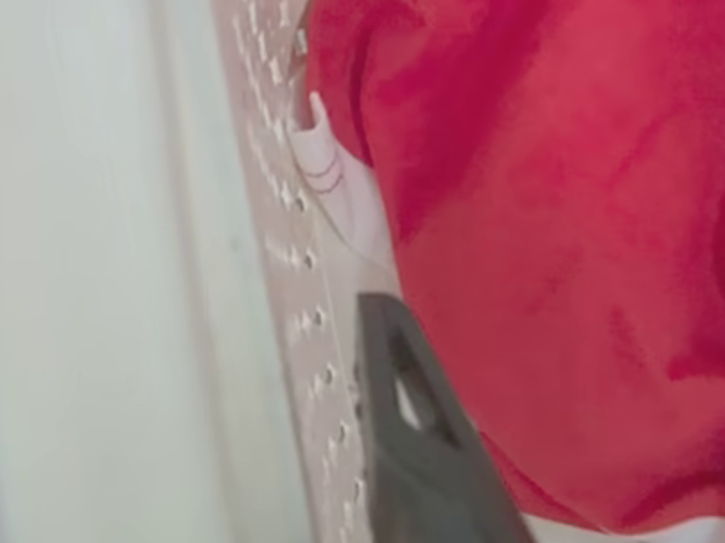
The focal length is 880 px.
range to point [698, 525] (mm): 171
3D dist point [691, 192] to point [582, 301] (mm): 32
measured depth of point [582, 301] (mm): 174
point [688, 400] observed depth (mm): 174
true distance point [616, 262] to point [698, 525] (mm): 52
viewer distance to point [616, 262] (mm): 176
